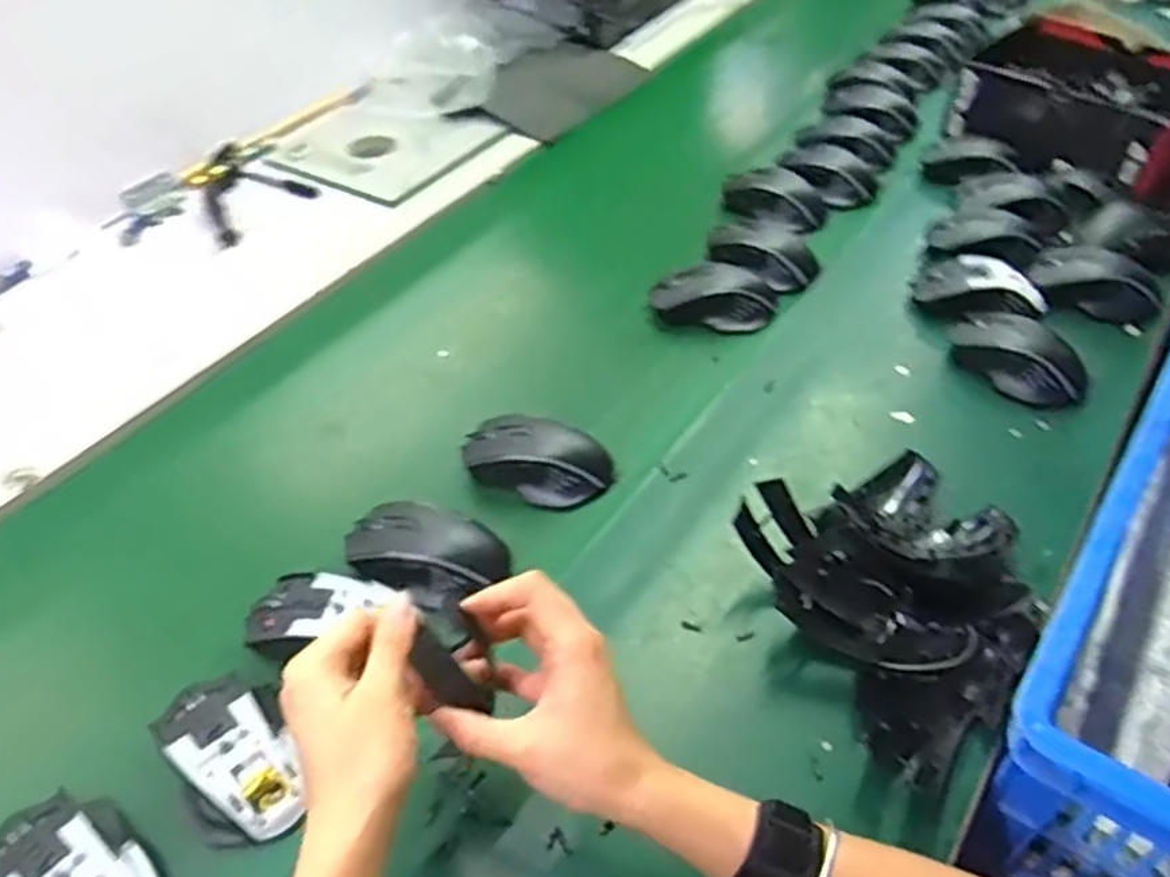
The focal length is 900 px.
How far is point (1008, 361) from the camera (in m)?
0.757
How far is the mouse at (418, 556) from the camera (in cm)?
64.0
